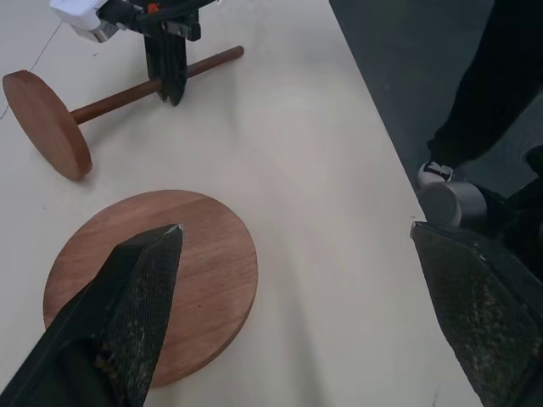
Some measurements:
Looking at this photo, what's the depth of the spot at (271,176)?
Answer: It's about 11.2 in away.
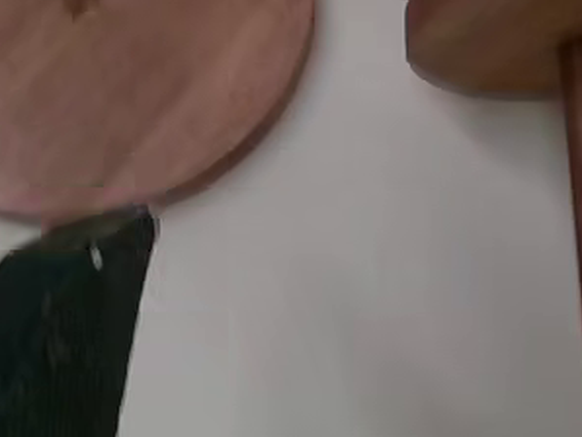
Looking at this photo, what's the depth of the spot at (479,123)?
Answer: It's about 9.1 in away.
